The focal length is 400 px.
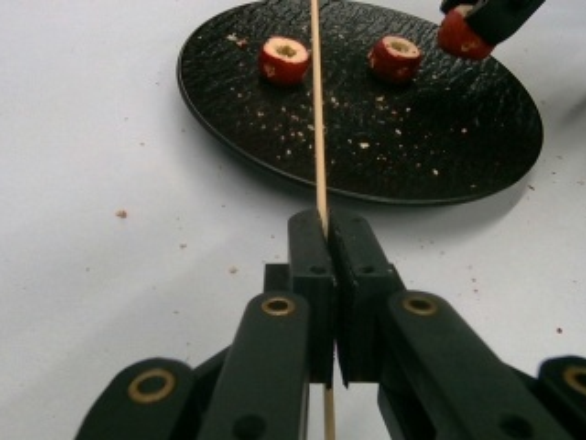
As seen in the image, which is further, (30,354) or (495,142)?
(495,142)

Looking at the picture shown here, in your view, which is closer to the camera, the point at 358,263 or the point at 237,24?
the point at 358,263

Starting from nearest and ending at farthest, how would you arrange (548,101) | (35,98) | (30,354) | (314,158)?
(30,354), (314,158), (35,98), (548,101)

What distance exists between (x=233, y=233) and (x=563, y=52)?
0.350 m

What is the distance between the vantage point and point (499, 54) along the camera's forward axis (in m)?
0.330

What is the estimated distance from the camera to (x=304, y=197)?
0.631 feet

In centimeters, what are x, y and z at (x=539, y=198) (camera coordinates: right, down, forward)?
(13.2, -1.1, 21.5)

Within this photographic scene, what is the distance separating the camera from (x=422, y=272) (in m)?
0.173

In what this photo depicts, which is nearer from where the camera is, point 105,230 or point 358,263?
point 358,263

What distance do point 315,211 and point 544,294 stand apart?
12.4cm

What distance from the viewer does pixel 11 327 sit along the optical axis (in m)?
0.133

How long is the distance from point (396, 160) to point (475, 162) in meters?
0.040

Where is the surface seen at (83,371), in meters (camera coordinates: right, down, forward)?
(-0.069, 0.050, 0.127)

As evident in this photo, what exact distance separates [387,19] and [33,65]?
0.241 meters

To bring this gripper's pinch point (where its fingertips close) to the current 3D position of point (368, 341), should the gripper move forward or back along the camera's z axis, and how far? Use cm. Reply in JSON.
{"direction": "back", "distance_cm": 3.6}

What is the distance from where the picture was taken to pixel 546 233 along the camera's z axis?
0.199 metres

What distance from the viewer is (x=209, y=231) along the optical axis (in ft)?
0.561

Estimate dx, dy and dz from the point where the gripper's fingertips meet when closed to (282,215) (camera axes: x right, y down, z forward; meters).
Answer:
(-0.012, -0.009, 0.070)

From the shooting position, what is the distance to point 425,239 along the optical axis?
0.608 ft

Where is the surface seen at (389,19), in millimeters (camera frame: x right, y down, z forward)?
(71, -149, 295)

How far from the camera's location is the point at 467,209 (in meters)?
0.202

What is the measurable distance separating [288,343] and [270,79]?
7.83 inches

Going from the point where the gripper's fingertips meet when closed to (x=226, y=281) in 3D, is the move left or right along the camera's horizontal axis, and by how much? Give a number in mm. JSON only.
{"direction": "left", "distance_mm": 34}

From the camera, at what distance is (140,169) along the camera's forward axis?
18.9 centimetres

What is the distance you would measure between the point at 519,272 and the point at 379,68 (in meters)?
0.144

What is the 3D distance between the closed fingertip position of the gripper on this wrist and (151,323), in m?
0.072

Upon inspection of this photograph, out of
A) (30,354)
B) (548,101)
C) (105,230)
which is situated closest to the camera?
(30,354)
